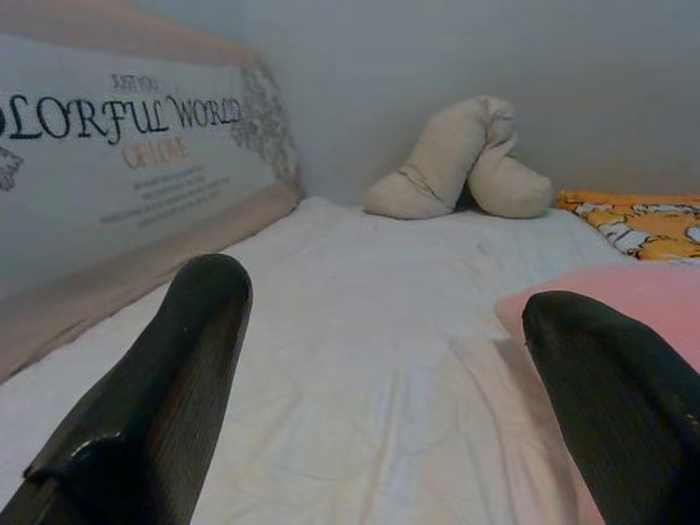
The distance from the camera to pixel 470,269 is 77.5 centimetres.
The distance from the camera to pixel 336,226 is 105.8 centimetres.
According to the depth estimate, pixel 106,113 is 71.8 centimetres from the camera.
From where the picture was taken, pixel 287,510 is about 31.8 centimetres away.
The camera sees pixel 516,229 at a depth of 99.8 centimetres.
